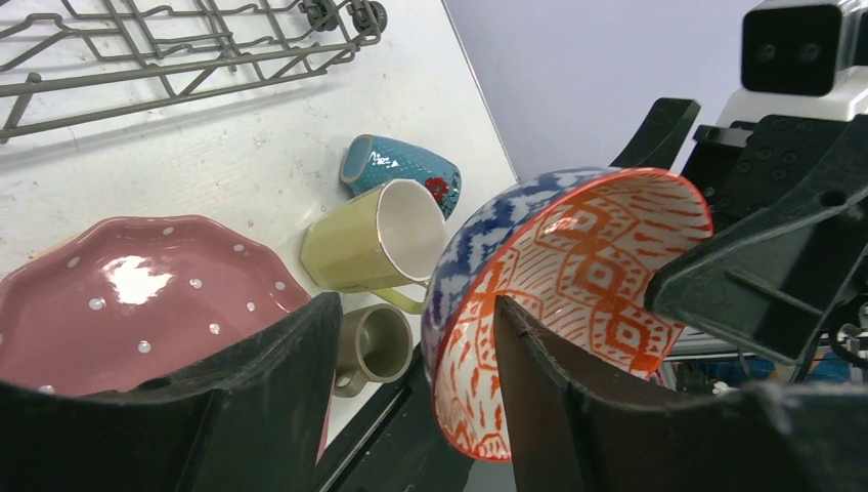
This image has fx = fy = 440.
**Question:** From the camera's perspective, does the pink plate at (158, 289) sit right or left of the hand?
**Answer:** Left

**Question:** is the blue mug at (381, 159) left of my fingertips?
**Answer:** Yes

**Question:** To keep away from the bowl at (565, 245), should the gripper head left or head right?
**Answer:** Left

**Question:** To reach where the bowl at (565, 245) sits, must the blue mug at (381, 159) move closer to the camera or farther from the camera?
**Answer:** Closer

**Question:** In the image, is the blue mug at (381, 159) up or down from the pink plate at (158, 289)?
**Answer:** Up

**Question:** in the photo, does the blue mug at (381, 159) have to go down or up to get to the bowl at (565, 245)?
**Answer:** Down

